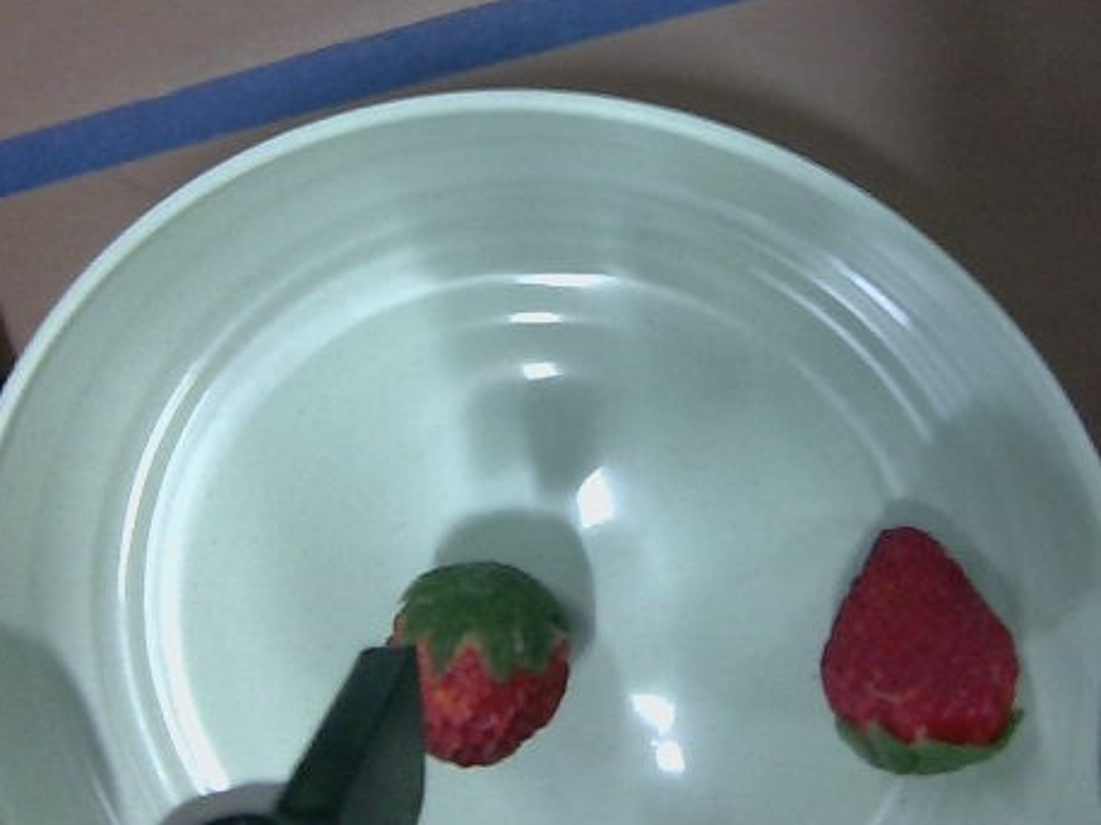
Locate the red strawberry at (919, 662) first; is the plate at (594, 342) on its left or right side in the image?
left
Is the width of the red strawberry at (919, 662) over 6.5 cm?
no
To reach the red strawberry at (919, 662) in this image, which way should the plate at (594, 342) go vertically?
down
